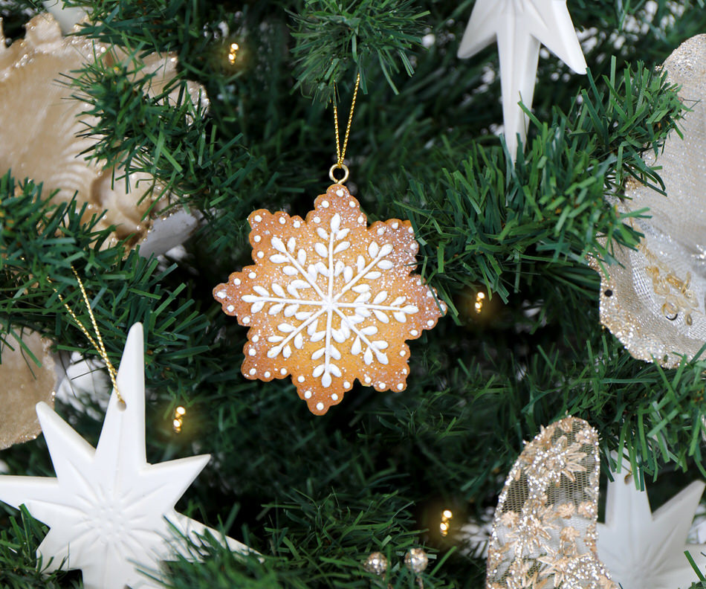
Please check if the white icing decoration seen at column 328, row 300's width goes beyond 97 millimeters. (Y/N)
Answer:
N.
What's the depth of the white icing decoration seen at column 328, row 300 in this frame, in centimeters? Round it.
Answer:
33 centimeters.
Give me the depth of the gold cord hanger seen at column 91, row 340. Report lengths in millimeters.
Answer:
318 millimeters.
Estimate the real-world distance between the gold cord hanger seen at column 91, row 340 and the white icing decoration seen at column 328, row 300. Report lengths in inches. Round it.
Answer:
3 inches.
